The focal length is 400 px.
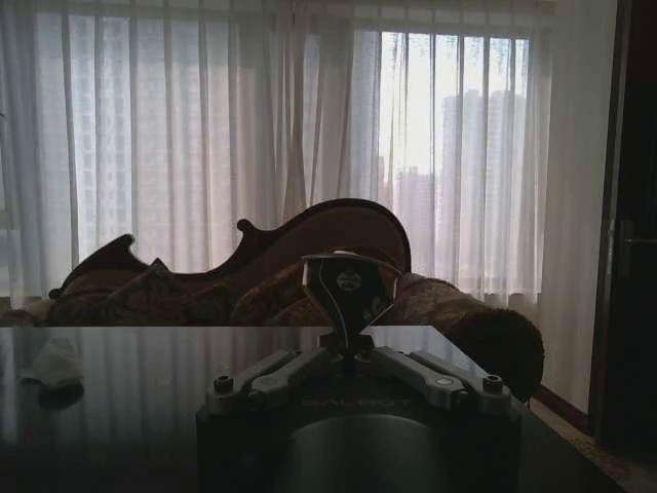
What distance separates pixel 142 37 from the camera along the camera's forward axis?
7.857 feet

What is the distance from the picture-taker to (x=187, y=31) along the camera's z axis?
95.13 inches

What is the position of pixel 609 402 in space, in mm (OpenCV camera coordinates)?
(1243, 672, 1735)

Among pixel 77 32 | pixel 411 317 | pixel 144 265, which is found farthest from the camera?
pixel 77 32

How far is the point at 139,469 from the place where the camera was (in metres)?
0.301

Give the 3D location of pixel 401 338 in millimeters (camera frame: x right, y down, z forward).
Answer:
(123, 143, 638)

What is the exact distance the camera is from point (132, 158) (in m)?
2.444

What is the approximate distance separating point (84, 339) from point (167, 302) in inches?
38.51

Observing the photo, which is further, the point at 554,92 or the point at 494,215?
the point at 494,215

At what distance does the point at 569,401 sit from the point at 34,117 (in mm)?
3365

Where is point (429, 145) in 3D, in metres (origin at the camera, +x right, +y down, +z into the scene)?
(0.691, -0.675, 2.631)

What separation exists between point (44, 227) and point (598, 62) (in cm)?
309.3

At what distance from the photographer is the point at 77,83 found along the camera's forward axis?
2.384 meters

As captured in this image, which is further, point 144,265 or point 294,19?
point 294,19

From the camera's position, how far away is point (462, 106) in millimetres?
2629

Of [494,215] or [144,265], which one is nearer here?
[144,265]

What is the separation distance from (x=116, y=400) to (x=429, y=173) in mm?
2492

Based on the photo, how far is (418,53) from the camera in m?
2.582

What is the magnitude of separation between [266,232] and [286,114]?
3.112ft

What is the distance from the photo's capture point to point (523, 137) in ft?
8.843

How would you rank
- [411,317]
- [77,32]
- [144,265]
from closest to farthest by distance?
[411,317] < [144,265] < [77,32]

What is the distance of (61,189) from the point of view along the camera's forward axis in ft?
7.945

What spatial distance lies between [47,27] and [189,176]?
117.2 cm
